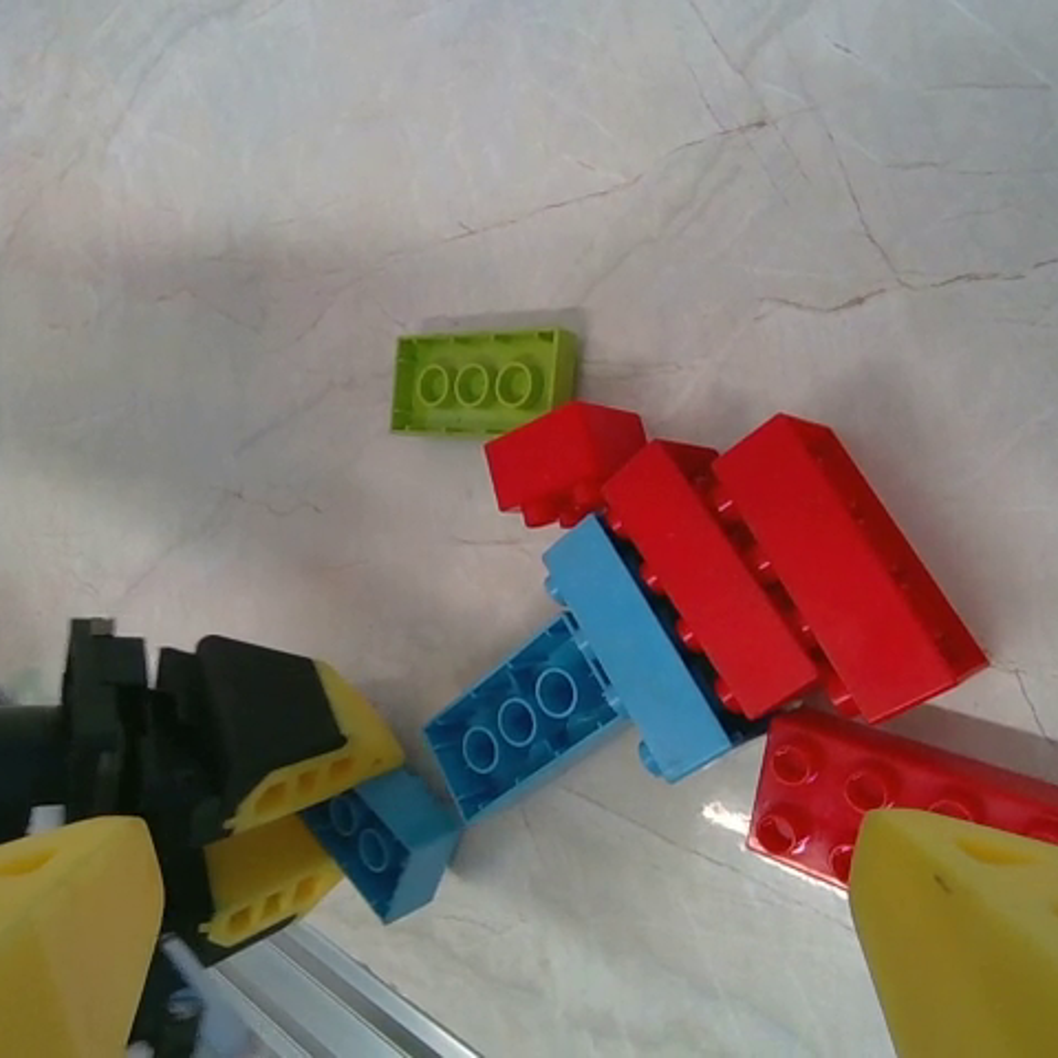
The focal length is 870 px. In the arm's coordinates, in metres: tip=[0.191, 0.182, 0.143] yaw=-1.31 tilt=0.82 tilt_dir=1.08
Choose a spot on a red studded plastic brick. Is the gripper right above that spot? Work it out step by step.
Red studded plastic brick: pixel (873, 607)
Where the gripper would land: (841, 720)
Offset right in the picture ≈ 0.012 m
Offset up in the picture ≈ 0.025 m
Picture right, in the arm's axes = (cos(yaw), sin(yaw)) = (cos(-1.31), sin(-1.31)) = (0.258, -0.966)
Picture up, in the arm's axes = (-sin(yaw), cos(yaw)) = (0.966, 0.258)
Move = offset right × picture right + offset up × picture up = 0.012 × (0.258, -0.966) + 0.025 × (0.966, 0.258) = (0.027, -0.005) m
New position = tip + move = (0.191, 0.182) + (0.027, -0.005) = (0.218, 0.177) m
Distance to move = √(0.027² + (-0.005)²) = 0.027 m
Lined up (within 0.02 m)? 0.027 ≥ 0.02, so no
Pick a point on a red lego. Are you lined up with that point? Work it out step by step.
Red lego: pixel (691, 563)
Where the gripper would land: (841, 720)
Offset right in the picture ≈ -0.027 m
Offset up in the picture ≈ 0.034 m
Picture right, in the arm's axes = (cos(yaw), sin(yaw)) = (cos(-1.31), sin(-1.31)) = (0.258, -0.966)
Picture up, in the arm's axes = (-sin(yaw), cos(yaw)) = (0.966, 0.258)
Move = offset right × picture right + offset up × picture up = -0.027 × (0.258, -0.966) + 0.034 × (0.966, 0.258) = (0.026, 0.035) m
New position = tip + move = (0.191, 0.182) + (0.026, 0.035) = (0.217, 0.217) m
Distance to move = √(0.026² + 0.035²) = 0.044 m
Lined up (within 0.02 m)? 0.044 ≥ 0.02, so no
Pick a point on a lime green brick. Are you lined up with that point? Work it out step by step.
Lime green brick: pixel (486, 384)
Where the gripper would land: (841, 720)
Offset right in the picture ≈ -0.099 m
Offset up in the picture ≈ 0.090 m
Picture right, in the arm's axes = (cos(yaw), sin(yaw)) = (cos(-1.31), sin(-1.31)) = (0.258, -0.966)
Picture up, in the arm's axes = (-sin(yaw), cos(yaw)) = (0.966, 0.258)
Move = offset right × picture right + offset up × picture up = -0.099 × (0.258, -0.966) + 0.090 × (0.966, 0.258) = (0.061, 0.119) m
New position = tip + move = (0.191, 0.182) + (0.061, 0.119) = (0.252, 0.301) m
Distance to move = √(0.061² + 0.119²) = 0.134 m
Lined up (within 0.02 m)? 0.134 ≥ 0.02, so no
